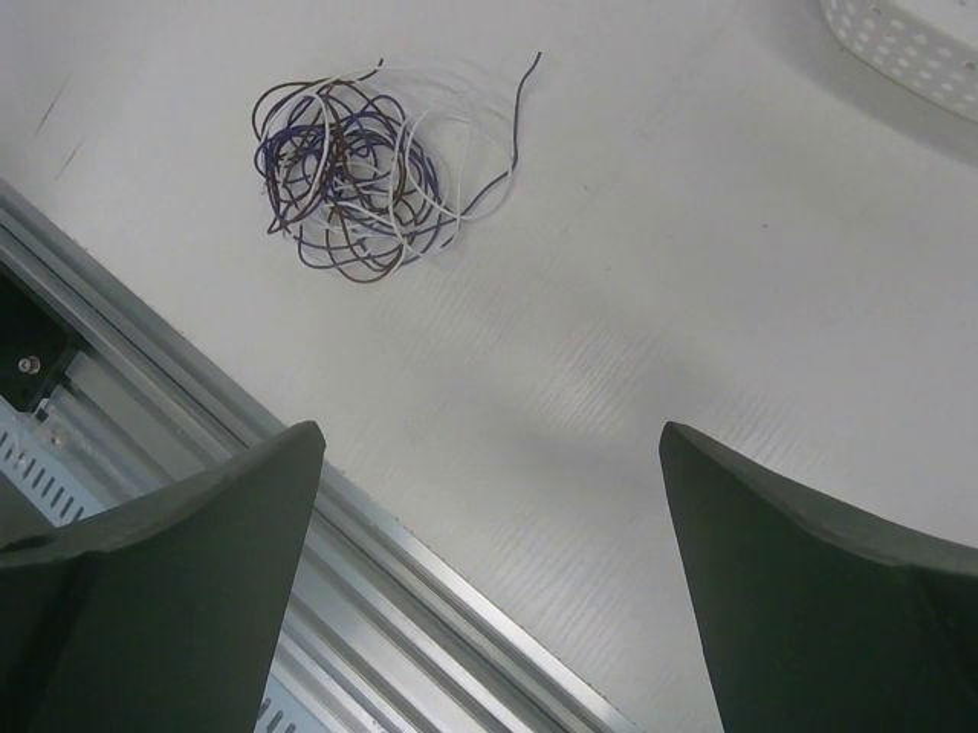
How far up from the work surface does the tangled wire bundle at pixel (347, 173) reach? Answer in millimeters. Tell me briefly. I'd say 41 millimeters.
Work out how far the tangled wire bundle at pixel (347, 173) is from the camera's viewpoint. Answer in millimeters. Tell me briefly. I'd say 374 millimeters.
